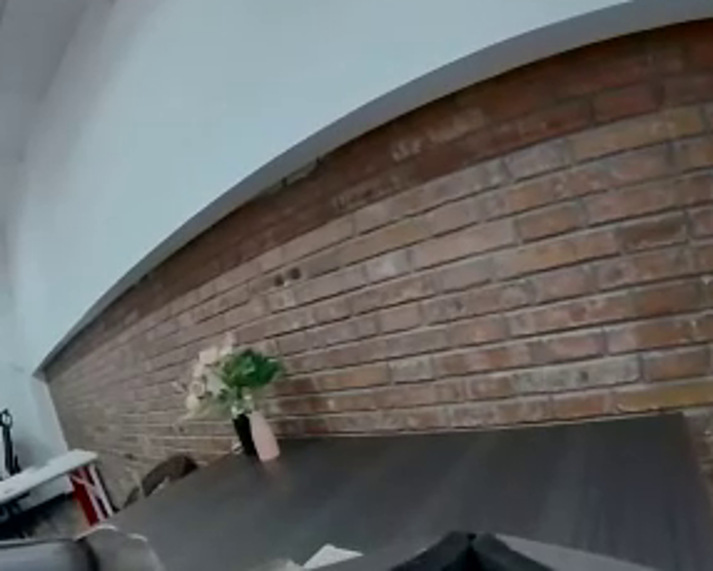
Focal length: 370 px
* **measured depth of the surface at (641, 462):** 38 centimetres
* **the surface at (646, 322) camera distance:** 51 centimetres
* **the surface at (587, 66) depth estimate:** 55 centimetres
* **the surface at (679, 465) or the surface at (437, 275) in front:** the surface at (679, 465)
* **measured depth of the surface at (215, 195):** 99 centimetres
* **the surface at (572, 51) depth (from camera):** 56 centimetres
